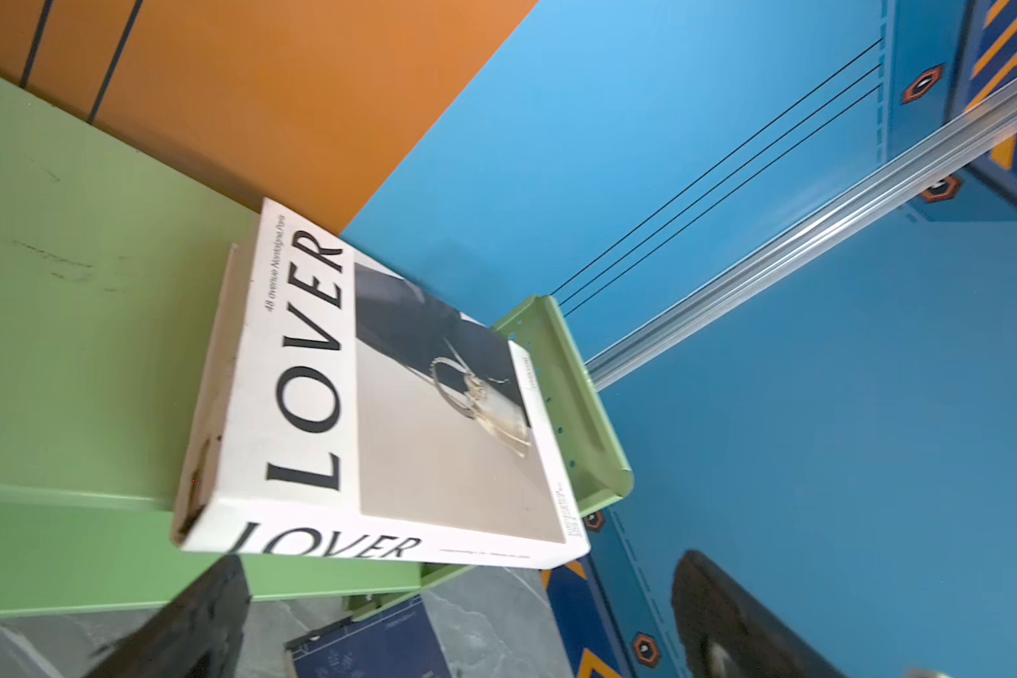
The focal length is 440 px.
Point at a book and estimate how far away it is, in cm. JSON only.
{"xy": [372, 444], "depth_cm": 21.9}
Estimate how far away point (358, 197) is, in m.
0.42
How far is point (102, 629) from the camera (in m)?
0.35
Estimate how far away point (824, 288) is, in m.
0.67
